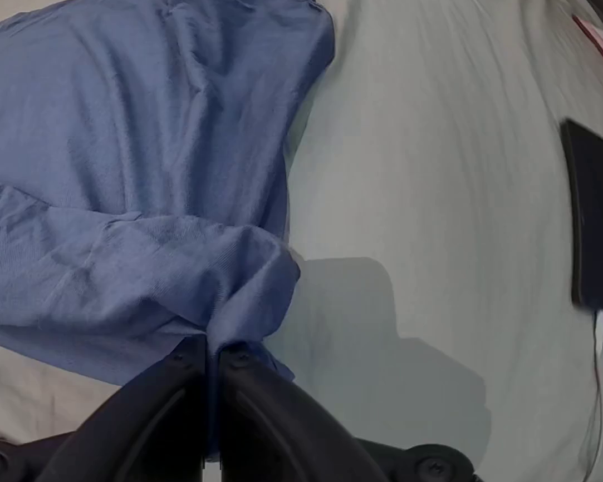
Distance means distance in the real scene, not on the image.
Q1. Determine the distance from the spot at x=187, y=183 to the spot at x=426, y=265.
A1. Best guess: 143 millimeters.

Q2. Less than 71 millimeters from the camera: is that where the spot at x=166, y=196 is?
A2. No

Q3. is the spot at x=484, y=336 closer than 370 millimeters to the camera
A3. Yes

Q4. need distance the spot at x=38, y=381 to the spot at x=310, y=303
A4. Estimated: 180 millimeters.

